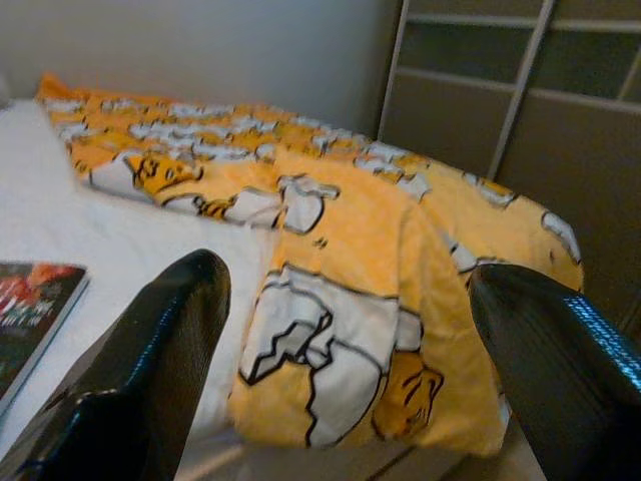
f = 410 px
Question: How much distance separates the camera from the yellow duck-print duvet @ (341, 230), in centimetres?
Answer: 55.6 cm

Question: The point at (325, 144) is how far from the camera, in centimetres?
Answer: 104.4 cm

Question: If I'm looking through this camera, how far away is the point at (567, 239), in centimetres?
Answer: 82.3 cm

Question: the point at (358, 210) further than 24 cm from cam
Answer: Yes

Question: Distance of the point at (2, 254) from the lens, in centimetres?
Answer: 45.8 cm

